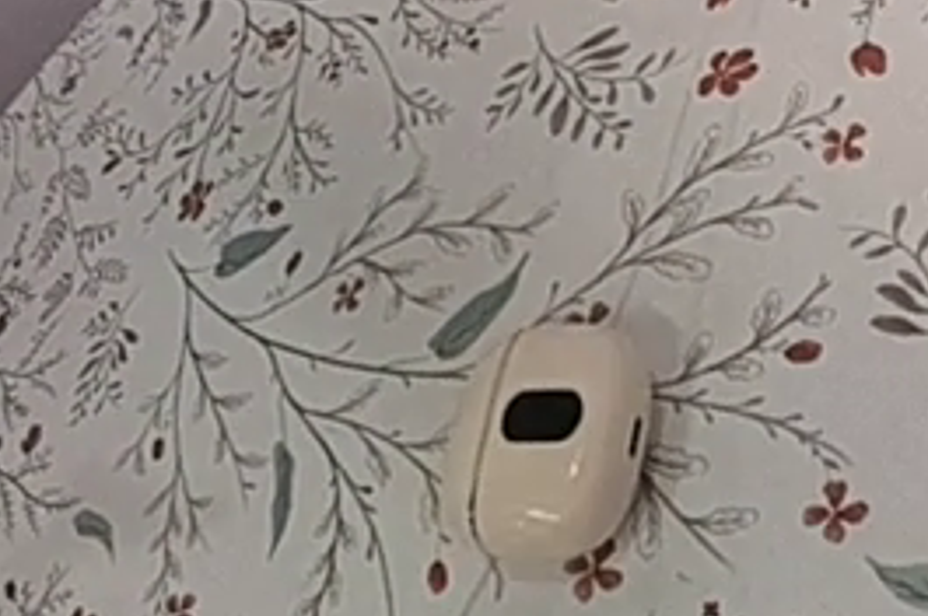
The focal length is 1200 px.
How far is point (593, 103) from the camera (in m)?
0.319
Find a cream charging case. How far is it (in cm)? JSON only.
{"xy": [551, 432], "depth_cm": 24.6}
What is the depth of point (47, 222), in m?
0.472
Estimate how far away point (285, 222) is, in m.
0.372
